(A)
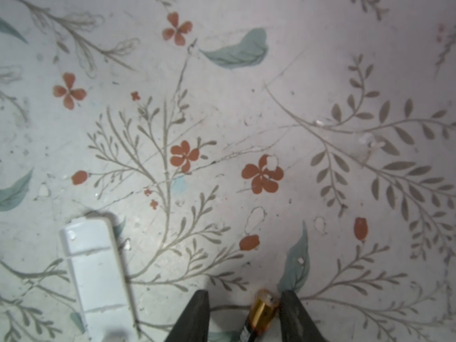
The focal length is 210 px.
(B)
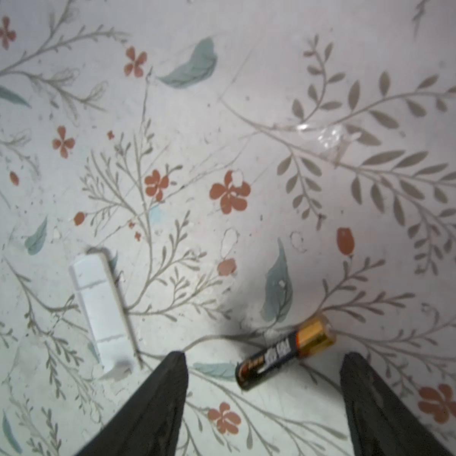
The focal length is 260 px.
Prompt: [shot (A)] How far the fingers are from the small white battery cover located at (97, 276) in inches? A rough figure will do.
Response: 3 in

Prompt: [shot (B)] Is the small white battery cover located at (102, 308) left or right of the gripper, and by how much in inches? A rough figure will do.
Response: left 3 in

